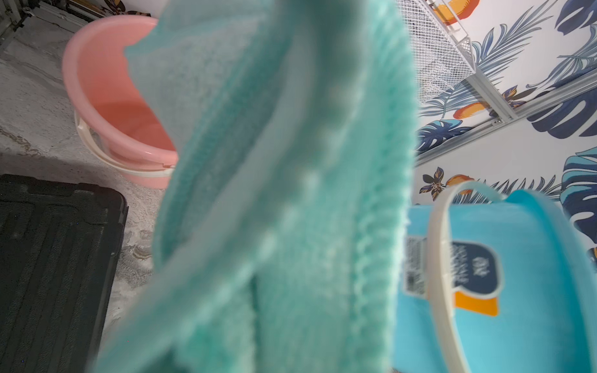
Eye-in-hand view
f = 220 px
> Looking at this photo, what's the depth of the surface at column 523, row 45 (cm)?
Roughly 43.9 cm
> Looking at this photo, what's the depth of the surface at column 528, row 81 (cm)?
Roughly 52.0 cm
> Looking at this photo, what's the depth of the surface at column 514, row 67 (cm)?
Roughly 49.4 cm
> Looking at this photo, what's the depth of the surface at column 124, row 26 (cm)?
Roughly 24.7 cm
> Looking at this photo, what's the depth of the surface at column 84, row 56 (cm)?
Roughly 22.3 cm
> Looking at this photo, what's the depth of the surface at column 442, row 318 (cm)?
Roughly 7.2 cm
